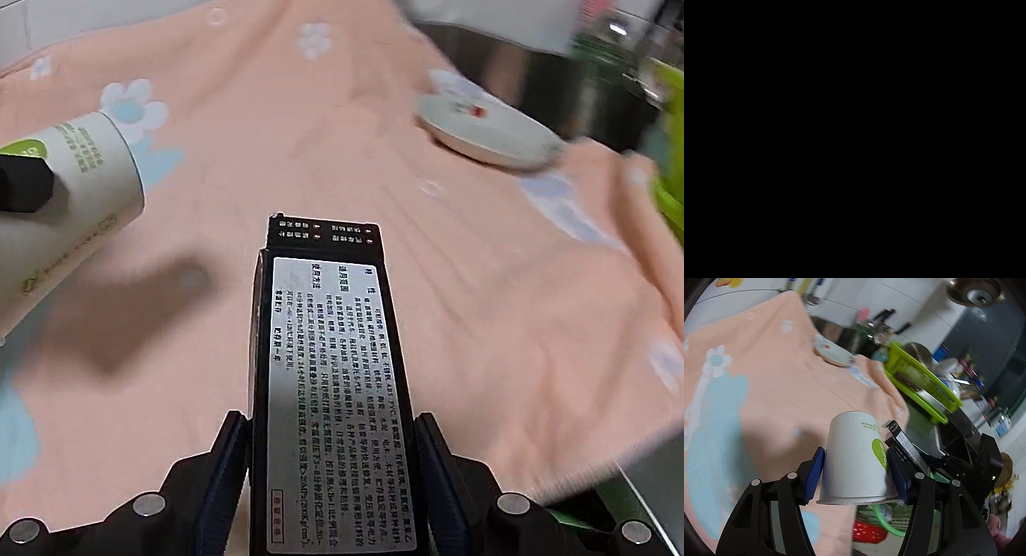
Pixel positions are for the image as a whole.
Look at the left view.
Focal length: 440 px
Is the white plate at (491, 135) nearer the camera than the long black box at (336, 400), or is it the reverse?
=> the long black box
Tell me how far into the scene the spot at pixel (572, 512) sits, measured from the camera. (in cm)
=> 21.5 cm
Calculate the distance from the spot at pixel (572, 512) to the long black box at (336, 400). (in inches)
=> 8.4 in
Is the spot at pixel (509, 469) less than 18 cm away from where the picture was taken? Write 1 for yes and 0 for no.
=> 0
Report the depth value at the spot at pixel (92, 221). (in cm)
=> 14.3 cm
